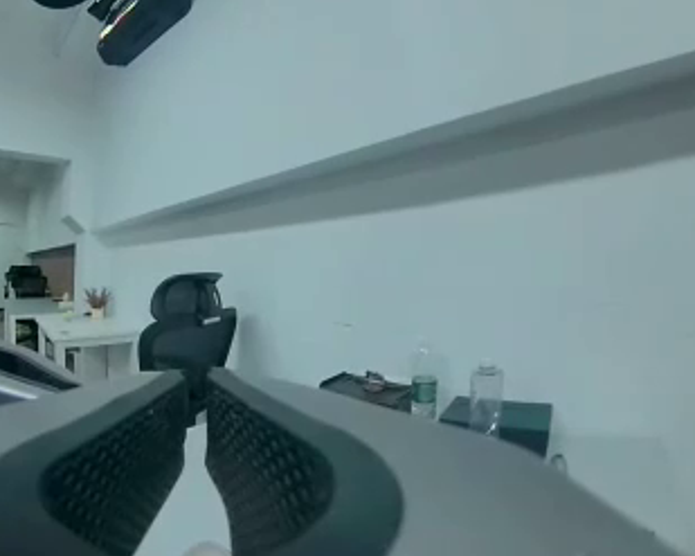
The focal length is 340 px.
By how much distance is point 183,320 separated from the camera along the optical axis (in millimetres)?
1031

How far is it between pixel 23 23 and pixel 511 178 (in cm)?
330.7

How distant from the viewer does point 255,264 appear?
134.6cm

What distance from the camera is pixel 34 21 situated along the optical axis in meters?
1.35

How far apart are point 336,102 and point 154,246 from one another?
1461mm

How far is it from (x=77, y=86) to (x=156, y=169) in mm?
1791

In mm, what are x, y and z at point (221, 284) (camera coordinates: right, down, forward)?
(-553, 43, 1474)

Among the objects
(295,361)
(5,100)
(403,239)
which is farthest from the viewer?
(5,100)

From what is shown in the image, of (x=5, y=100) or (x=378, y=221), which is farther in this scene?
(x=5, y=100)

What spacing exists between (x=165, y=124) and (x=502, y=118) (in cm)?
151.4

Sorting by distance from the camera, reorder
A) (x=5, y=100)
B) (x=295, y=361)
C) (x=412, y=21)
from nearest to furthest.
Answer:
(x=412, y=21) → (x=295, y=361) → (x=5, y=100)

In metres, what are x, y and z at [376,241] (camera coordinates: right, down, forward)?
(0.089, -0.105, 1.065)

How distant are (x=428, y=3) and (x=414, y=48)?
0.13 meters

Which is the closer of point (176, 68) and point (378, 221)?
point (378, 221)

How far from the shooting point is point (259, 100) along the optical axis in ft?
3.56

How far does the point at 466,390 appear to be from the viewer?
3.148ft

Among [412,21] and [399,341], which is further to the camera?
[399,341]

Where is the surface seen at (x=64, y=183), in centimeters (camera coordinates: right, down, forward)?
(-232.8, -74.1, 208.5)

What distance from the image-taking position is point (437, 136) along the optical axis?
34.01 inches

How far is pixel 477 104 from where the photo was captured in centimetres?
73.6

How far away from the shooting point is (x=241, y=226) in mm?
1374

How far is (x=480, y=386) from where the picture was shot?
0.72m

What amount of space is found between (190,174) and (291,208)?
543mm
